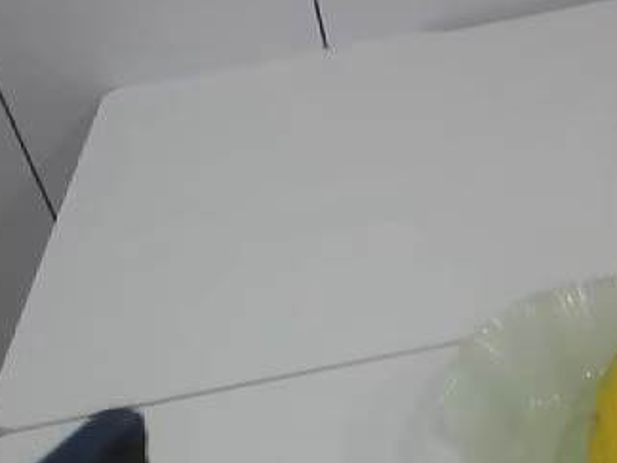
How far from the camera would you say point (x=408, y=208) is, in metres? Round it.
0.82 m.
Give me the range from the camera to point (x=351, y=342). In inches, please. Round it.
27 in.
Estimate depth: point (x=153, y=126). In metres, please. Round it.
1.08 m.
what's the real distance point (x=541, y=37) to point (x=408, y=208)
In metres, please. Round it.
0.37 m.
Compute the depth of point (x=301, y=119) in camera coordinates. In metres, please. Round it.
1.02 m.
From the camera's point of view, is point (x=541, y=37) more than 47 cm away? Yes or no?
Yes.
